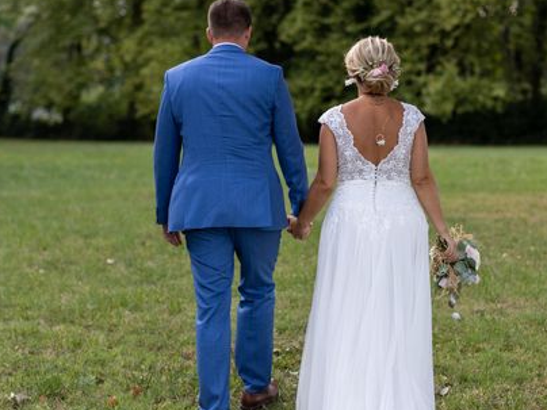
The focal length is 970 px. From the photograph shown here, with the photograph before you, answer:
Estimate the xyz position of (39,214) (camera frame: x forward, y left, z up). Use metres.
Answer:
(13.98, 3.33, -0.14)

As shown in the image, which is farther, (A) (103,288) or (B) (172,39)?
(B) (172,39)

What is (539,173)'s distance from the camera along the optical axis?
20979 millimetres

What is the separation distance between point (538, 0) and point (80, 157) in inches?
847

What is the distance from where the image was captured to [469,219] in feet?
43.5

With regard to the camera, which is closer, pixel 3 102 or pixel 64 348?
pixel 64 348

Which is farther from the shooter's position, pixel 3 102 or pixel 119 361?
pixel 3 102

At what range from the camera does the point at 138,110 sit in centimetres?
4385

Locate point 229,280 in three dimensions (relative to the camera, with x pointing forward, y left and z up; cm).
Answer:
(500, 23, -39)

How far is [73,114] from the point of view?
153 ft

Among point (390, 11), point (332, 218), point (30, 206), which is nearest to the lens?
point (332, 218)

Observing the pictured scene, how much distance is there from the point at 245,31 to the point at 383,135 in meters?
0.97

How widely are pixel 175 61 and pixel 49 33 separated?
329 inches

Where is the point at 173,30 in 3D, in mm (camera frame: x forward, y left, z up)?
(42298, 4296, 7545)

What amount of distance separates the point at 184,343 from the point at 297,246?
13.9 feet

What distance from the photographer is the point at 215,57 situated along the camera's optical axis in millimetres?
4890

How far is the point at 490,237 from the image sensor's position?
11.5 m

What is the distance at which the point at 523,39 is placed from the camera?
133ft

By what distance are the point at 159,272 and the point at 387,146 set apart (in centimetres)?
530

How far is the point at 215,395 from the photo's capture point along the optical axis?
16.3 feet

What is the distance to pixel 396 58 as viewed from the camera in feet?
15.0

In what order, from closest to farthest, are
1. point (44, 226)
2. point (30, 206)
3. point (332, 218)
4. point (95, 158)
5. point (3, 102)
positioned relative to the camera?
1. point (332, 218)
2. point (44, 226)
3. point (30, 206)
4. point (95, 158)
5. point (3, 102)

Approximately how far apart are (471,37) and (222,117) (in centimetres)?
3684
